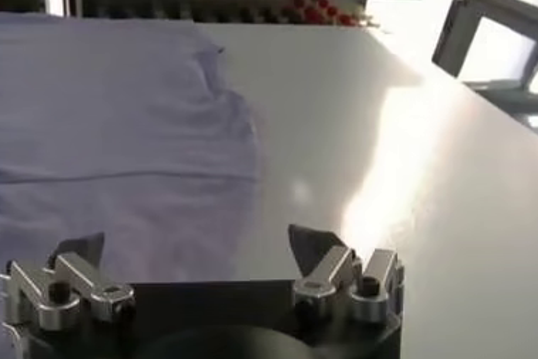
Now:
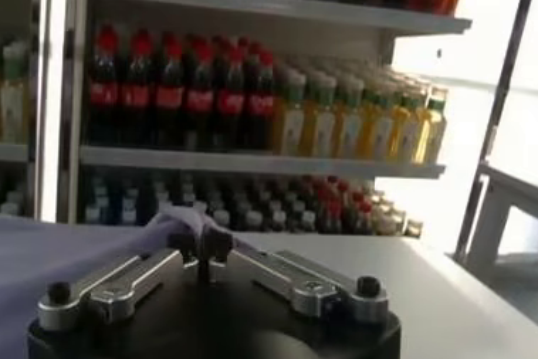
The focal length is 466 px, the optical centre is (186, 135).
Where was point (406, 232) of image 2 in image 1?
hidden
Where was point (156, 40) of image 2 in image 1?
out of view
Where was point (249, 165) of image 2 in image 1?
out of view
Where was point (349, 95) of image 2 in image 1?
out of view
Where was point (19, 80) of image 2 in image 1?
out of view
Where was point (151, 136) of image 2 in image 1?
out of view
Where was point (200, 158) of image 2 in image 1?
out of view
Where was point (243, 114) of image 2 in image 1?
out of view
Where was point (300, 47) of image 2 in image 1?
out of view
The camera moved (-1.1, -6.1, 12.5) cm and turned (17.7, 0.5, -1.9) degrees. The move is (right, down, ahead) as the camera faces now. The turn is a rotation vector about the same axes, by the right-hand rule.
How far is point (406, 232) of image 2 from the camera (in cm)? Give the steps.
Match in image 1: hidden, so can't triangulate
Estimated depth ≈ 118.0 cm
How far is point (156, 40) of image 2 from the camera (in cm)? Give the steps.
Match in image 1: out of view, so can't triangulate
Estimated depth ≈ 129.2 cm
